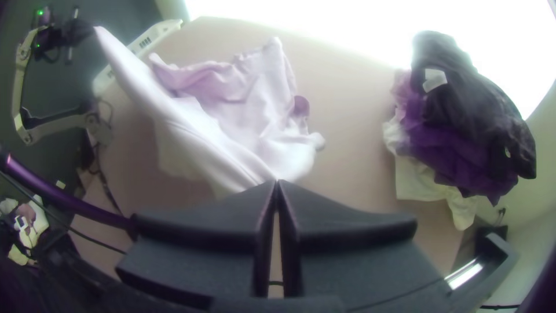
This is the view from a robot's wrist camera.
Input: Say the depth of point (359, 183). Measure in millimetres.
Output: 334 mm.
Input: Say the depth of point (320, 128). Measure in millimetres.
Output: 404 mm.
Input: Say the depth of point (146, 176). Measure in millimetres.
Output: 383 mm.
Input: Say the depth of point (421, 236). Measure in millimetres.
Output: 259 mm.
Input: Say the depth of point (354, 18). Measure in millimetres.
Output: 579 mm.
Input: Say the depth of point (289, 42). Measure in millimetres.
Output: 581 mm.
